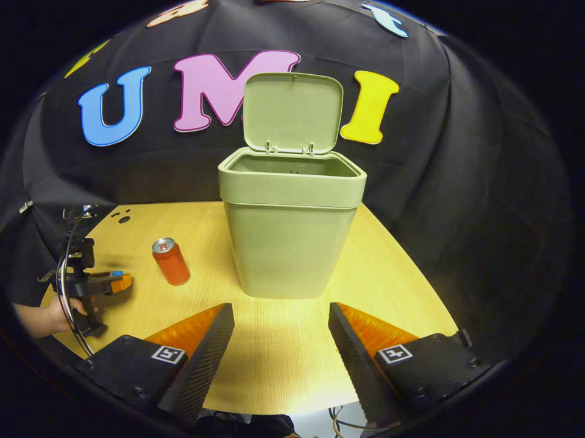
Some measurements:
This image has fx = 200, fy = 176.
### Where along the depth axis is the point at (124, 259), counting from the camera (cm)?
39.2 centimeters.

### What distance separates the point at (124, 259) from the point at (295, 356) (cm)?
52.1 centimeters.

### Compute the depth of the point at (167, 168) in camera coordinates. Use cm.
53.4 centimeters.

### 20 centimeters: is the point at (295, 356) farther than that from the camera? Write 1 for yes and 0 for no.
1

